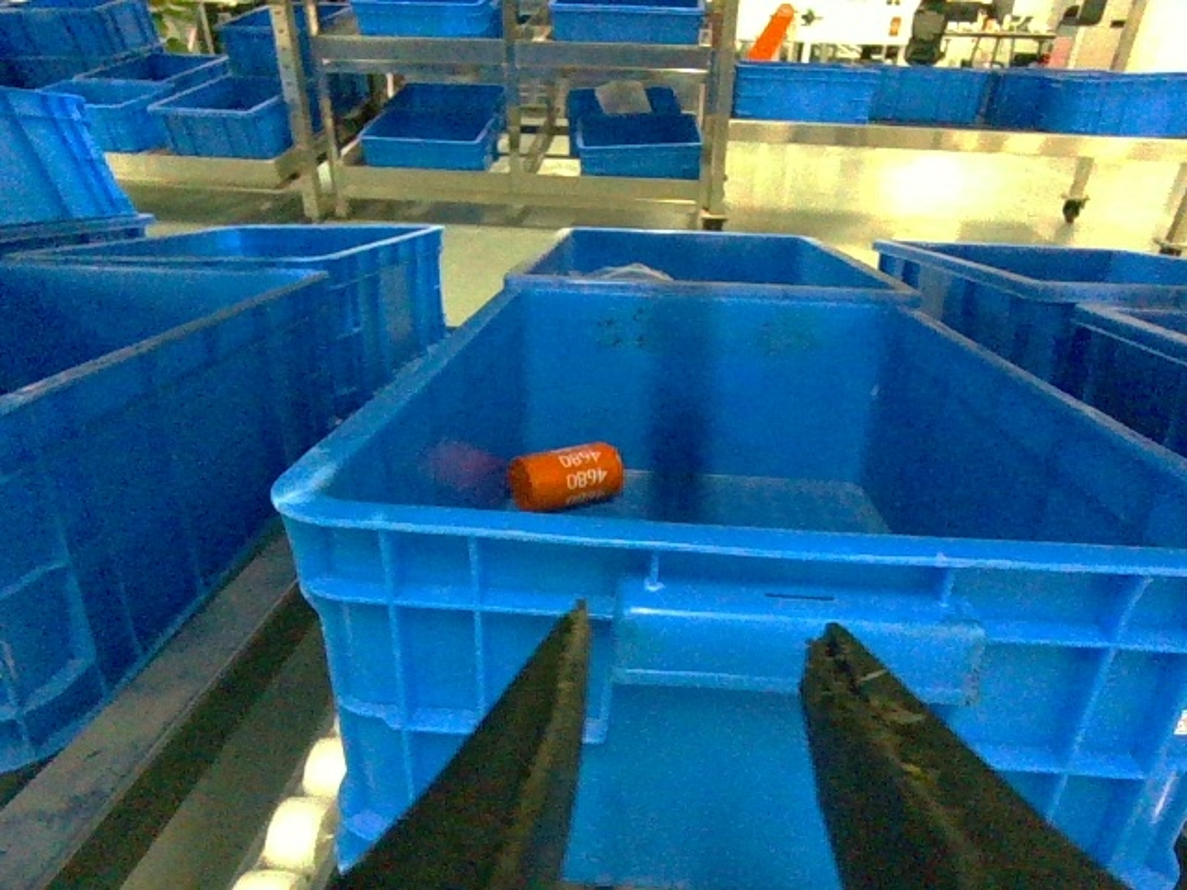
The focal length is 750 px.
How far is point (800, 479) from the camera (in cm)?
64.2
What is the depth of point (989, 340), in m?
0.698
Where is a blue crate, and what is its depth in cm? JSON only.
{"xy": [742, 559], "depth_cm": 20.7}
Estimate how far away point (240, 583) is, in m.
0.441
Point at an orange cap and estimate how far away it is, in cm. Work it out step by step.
Pixel: (566, 475)
Edge pixels: (510, 488), (621, 467)
Size in pixels = √((621 − 510)² + (488 − 467)²) = 113 px
Actual size ≈ 8.8 cm
Distance = focal length × actual size ÷ size in pixels = 750 × 8.8 ÷ 113 = 58.4 cm
